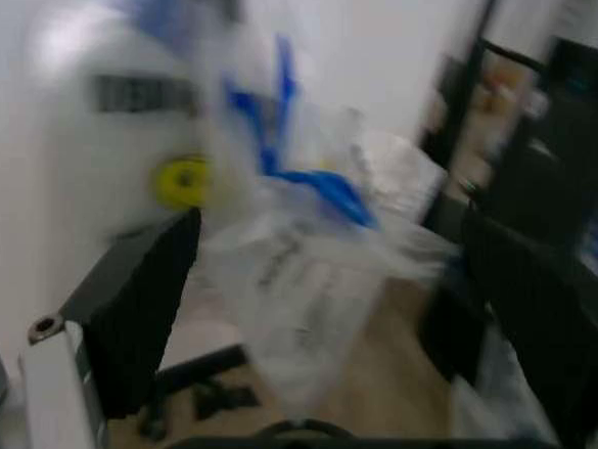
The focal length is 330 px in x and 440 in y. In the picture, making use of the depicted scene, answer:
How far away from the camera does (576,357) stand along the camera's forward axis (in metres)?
0.076

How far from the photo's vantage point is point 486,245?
11.0cm

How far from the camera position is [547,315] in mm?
84

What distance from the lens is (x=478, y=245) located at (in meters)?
0.113

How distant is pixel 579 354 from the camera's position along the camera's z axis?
0.247 ft

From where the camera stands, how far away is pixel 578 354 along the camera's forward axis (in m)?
0.076

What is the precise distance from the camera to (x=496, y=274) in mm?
104
